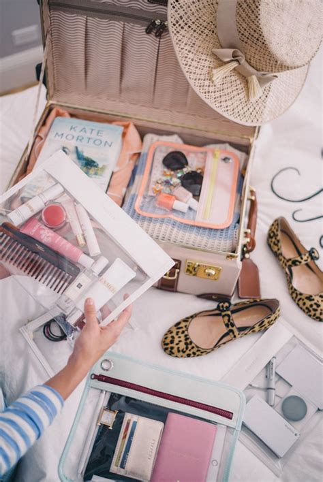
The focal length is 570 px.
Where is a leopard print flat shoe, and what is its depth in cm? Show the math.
Position in the image: (219, 327)
Endpoints: (163, 346), (279, 306)
Span in pixels = √((279 - 163)² + (346 - 306)²) = 123 px
Actual span ≈ 24.2 cm
Distance = focal length · actual span / span in pixels = 570 · 24.2 / 123 = 112.1 cm
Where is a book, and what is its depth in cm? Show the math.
Position in the image: (82, 149)
Endpoints: (37, 159), (121, 140)
Span in pixels = √((121 - 37)² + (159 - 140)²) = 86 px
Actual span ≈ 17.9 cm
Distance = focal length · actual span / span in pixels = 570 · 17.9 / 86 = 118.6 cm
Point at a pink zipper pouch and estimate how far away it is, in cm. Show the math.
Position in the image: (177, 195)
Endpoints: (140, 183), (236, 188)
Span in pixels = √((236 - 140)² + (188 - 183)²) = 96 px
Actual span ≈ 19.1 cm
Distance = focal length · actual span / span in pixels = 570 · 19.1 / 96 = 113.4 cm
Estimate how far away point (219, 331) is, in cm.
112.9
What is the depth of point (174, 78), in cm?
116.8
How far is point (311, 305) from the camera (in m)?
1.160
